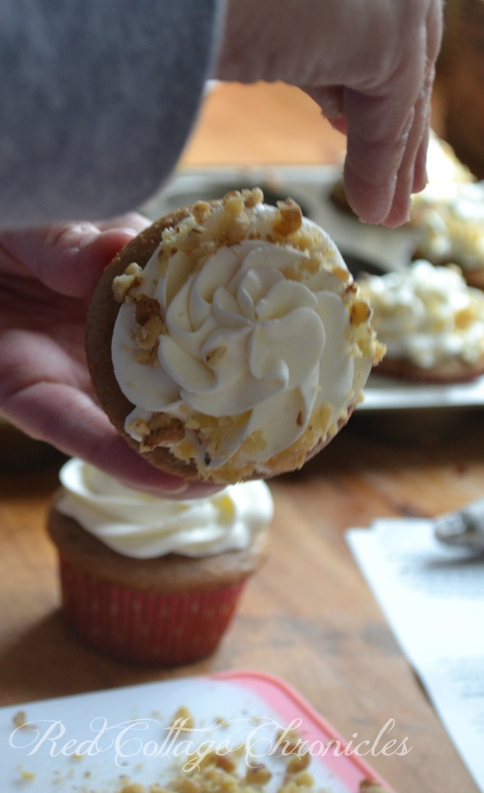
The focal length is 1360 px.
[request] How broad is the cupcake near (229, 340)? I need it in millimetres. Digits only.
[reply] 76
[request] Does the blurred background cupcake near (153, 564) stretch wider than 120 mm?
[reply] no
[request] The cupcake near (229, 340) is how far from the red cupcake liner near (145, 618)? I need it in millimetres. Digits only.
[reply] 118
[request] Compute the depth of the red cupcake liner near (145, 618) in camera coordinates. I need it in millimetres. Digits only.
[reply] 437
